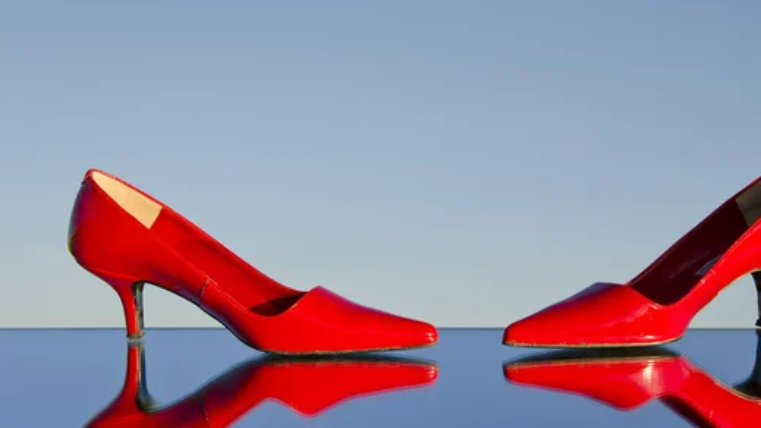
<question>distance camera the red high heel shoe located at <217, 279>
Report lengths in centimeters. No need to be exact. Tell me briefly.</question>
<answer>I'd estimate 91 cm.</answer>
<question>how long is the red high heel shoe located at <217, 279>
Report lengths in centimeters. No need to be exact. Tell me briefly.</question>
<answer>around 25 cm</answer>
